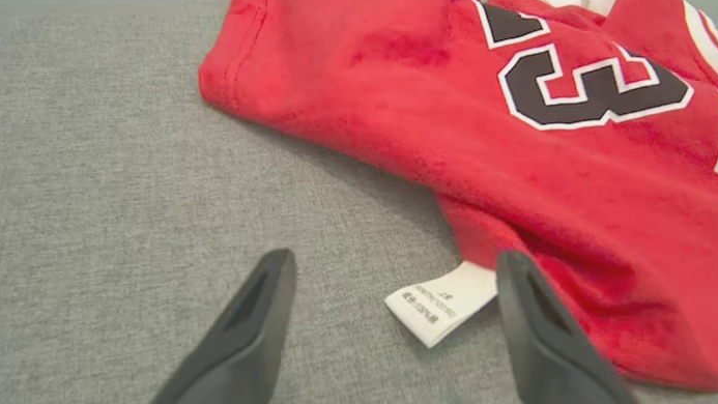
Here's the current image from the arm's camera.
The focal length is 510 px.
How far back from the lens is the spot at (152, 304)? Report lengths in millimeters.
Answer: Approx. 145 millimeters
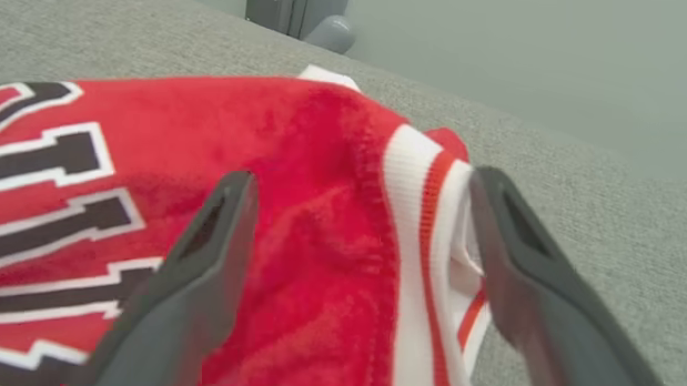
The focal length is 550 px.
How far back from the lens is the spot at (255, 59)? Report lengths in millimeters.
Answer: Approx. 261 millimeters
